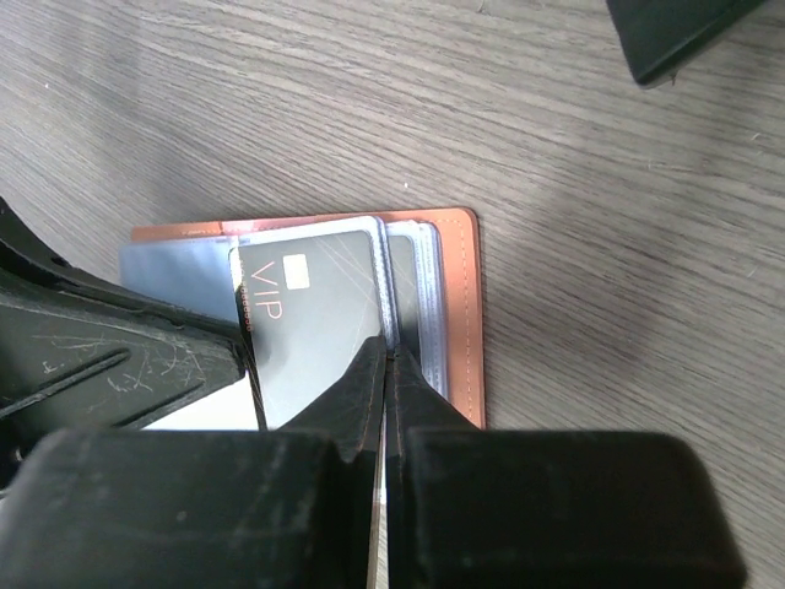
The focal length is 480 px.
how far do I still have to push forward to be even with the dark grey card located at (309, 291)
19 mm forward.
